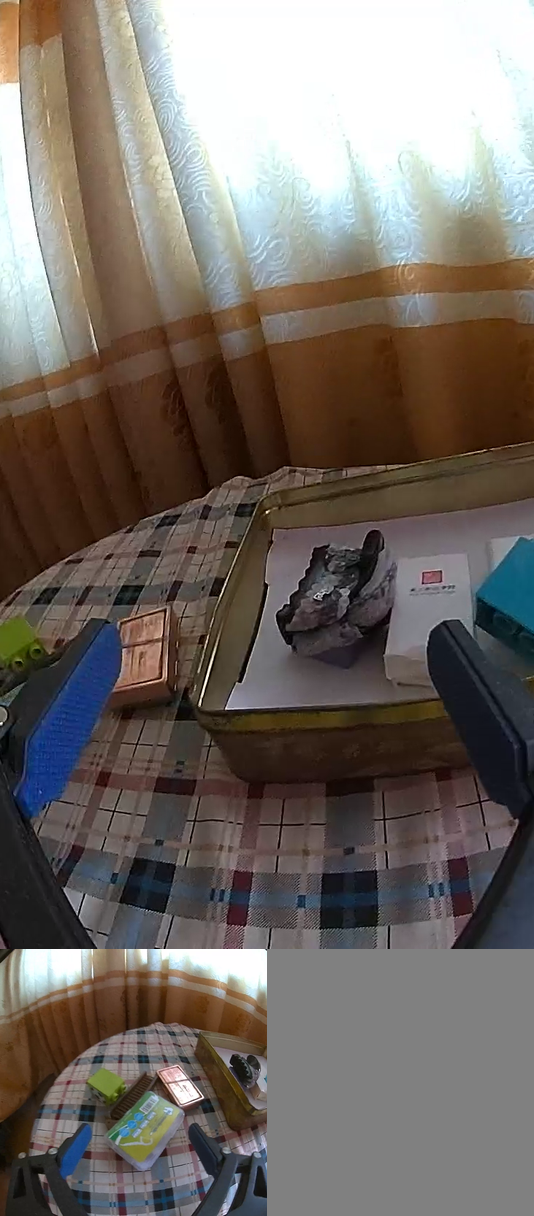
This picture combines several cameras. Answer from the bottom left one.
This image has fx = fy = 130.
Q1. The table at pixel (x=139, y=1179) closer than 20 centimeters to the lens?
A1. Yes

Q2. Of the green brick at pixel (x=106, y=1086) and the spot at (x=177, y=1039), which lies nearer to the camera?
A2. green brick at pixel (x=106, y=1086)

Q3. Could you tell me how far apart the spot at (x=238, y=1056) and the table at pixel (x=139, y=1179) really are in centimeters? Just the number.
A3. 23.5

Q4. Is it the case that the spot at (x=238, y=1056) is closer to the camera than the spot at (x=183, y=1012)?
A4. Yes

